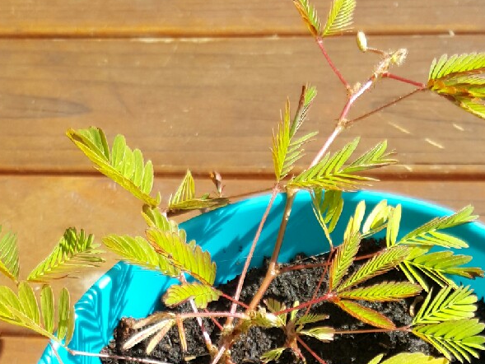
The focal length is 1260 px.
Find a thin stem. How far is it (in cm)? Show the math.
Position in the image: (253, 248)
Edges: (232, 312), (277, 184)
Apparent size = √((277 - 232)² + (312 - 184)²) = 136 px
Actual size ≈ 4.6 cm
Distance from the camera = focal length × actual size / apparent size = 1260 × 4.6 / 136 = 42.6 cm
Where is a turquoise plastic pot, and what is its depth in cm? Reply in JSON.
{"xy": [228, 247], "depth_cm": 48.3}
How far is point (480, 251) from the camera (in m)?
0.460
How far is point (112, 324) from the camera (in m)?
0.474
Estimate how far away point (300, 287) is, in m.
0.490
